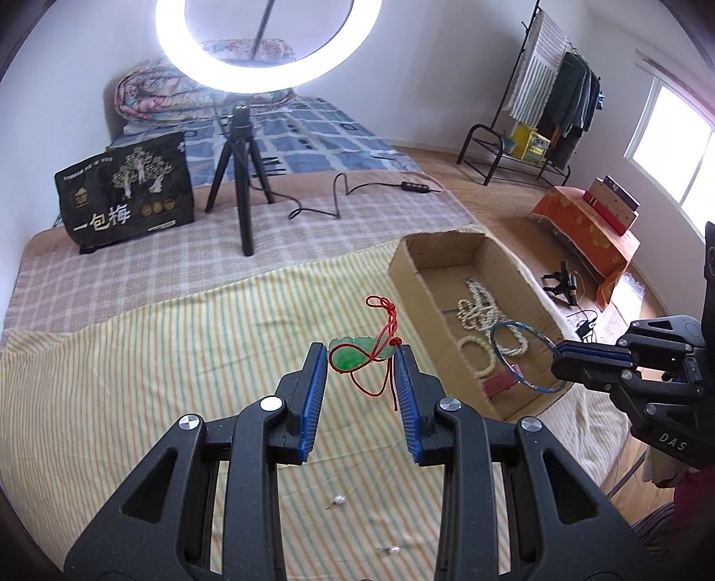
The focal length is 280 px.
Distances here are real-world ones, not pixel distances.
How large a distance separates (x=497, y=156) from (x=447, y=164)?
1.241ft

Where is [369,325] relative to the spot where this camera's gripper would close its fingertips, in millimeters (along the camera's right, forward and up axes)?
(13, 184, -15)

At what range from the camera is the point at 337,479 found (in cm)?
19.4

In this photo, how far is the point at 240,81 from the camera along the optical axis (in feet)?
0.773

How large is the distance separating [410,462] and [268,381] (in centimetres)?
15.7

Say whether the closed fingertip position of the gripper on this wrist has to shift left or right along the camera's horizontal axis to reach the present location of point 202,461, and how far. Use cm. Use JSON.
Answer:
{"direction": "left", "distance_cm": 4.4}

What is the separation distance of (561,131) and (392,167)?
1.921 m

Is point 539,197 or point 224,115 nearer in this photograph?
point 224,115

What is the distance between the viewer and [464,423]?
6.8cm

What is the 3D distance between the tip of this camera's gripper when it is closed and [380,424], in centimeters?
15.1

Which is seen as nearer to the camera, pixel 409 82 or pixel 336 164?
pixel 336 164

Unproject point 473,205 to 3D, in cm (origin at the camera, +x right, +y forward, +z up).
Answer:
(63.5, 139.6, 42.2)

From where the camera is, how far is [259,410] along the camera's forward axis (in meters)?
0.073

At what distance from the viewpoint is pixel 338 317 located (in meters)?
0.314

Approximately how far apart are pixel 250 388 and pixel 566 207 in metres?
1.770

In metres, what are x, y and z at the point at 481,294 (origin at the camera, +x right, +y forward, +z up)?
(0.182, 0.381, -0.018)

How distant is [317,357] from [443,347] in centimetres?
19.5

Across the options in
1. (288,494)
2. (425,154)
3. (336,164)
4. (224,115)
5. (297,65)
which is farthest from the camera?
(425,154)

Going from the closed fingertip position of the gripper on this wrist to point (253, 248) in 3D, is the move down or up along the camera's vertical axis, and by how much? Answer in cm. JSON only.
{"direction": "up", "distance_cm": 8.2}

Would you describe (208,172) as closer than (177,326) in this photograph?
No

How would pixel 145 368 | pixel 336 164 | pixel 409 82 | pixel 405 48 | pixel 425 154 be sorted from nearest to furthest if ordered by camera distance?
pixel 145 368
pixel 336 164
pixel 405 48
pixel 409 82
pixel 425 154

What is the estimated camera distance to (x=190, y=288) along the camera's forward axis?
293 mm

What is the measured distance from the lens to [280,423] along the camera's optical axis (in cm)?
7.2

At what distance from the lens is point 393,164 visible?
28.28 inches

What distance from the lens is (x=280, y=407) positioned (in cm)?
7.5

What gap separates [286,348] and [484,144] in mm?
1978

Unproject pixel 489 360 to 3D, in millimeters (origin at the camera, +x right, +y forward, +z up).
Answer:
(164, 308, -98)
